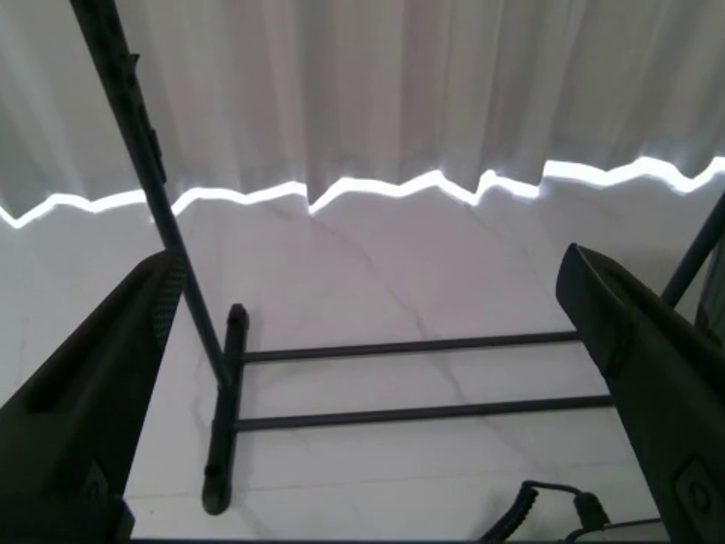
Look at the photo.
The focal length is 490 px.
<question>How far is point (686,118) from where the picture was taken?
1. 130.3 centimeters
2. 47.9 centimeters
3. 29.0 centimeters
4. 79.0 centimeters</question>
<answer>1.</answer>
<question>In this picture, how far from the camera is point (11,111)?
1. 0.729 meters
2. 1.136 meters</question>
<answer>2.</answer>
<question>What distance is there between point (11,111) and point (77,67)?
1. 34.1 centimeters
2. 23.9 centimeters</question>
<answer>2.</answer>
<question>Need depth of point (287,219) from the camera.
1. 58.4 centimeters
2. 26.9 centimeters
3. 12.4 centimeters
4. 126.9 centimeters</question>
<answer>4.</answer>
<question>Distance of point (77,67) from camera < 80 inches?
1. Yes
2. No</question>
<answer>1.</answer>
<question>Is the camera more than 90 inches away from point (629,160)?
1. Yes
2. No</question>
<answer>2.</answer>
